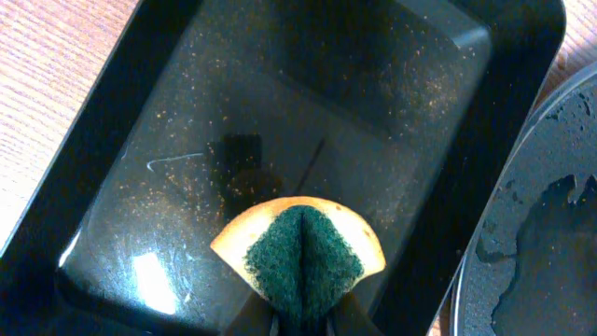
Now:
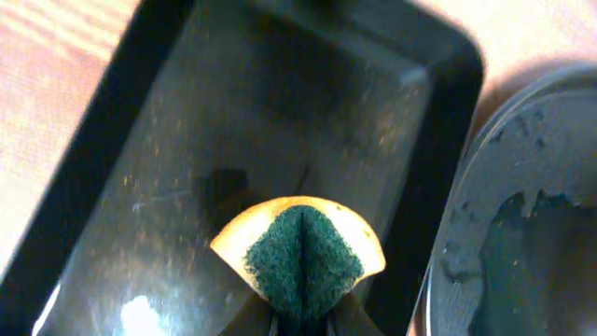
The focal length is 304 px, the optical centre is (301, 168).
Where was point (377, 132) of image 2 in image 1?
[426, 93]
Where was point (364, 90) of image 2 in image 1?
[418, 45]
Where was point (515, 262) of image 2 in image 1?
[552, 247]
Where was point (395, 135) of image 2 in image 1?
[446, 100]
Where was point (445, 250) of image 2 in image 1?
[482, 228]
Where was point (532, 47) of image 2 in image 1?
out of view
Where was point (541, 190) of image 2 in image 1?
[591, 177]
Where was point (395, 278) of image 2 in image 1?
[430, 252]
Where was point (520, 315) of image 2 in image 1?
[549, 302]
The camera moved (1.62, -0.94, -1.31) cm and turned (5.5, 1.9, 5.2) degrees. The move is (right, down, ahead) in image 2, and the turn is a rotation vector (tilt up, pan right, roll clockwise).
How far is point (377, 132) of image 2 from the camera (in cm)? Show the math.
Match in image 1: (426, 93)
Lens distortion: small
Without the rotation = (426, 93) rotated by (-5.5, -1.9, -5.2) degrees = (406, 114)
Parallax in x = 406 - 377 = 29 px
Pixels from centre = 406 - 301 = 105 px
Depth = (focal length * move right - pixels from centre * move ahead) / parallax = (304 * 1.62 - 105 * (-1.31)) / 29 = (492.48 - (-137.55)) / 29 = 630.03 / 29 = 21.7 cm
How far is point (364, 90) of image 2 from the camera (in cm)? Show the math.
Match in image 1: (418, 45)
Lens distortion: small
Without the rotation = (418, 45) rotated by (-5.5, -1.9, -5.2) degrees = (393, 70)
Parallax in x = 393 - 364 = 29 px
Pixels from centre = 393 - 301 = 92 px
Depth = (focal length * move right - pixels from centre * move ahead) / parallax = (304 * 1.62 - 92 * (-1.31)) / 29 = (492.48 - (-120.52)) / 29 = 613 / 29 = 21.1 cm
